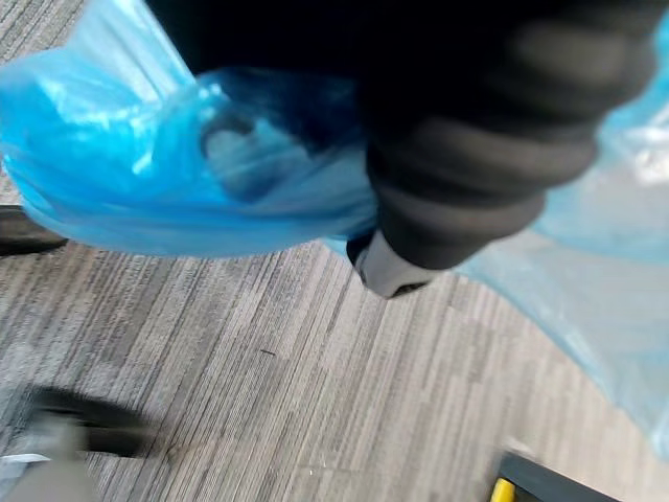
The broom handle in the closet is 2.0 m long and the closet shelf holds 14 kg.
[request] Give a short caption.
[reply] Blue plastic bag above striped carpet
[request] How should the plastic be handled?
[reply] Grip a gathered fold and lift gently so the thin film doesn't tear.
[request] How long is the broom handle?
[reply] 2.0 m
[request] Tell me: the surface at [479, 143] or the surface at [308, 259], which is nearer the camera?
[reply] The surface at [479, 143].
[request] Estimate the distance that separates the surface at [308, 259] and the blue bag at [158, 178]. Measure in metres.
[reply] Around 0.600 metres.
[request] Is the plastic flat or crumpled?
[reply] It is loosely crumpled and bulging, not lying flat.
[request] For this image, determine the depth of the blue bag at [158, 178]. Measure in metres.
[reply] Around 0.090 metres.
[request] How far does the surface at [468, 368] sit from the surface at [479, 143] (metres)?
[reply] Around 1.093 metres.
